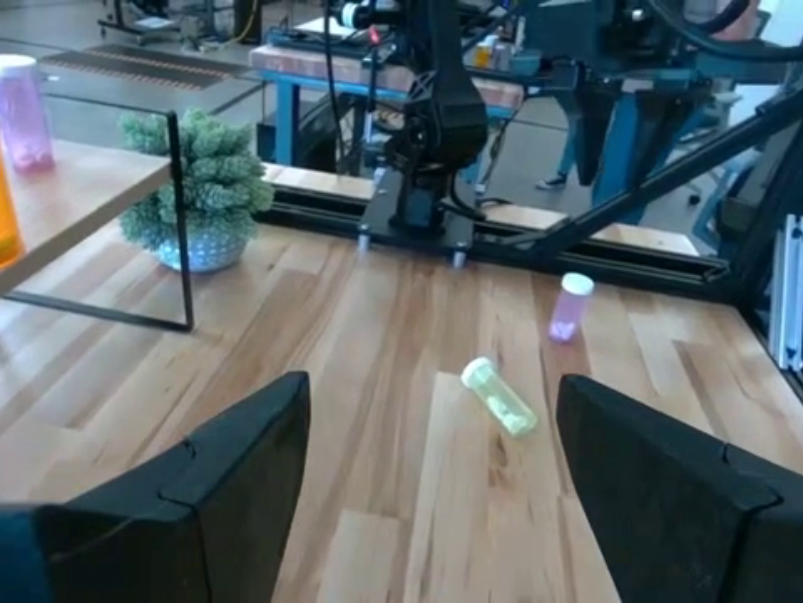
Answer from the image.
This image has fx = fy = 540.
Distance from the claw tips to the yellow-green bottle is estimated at thirty-one centimetres.
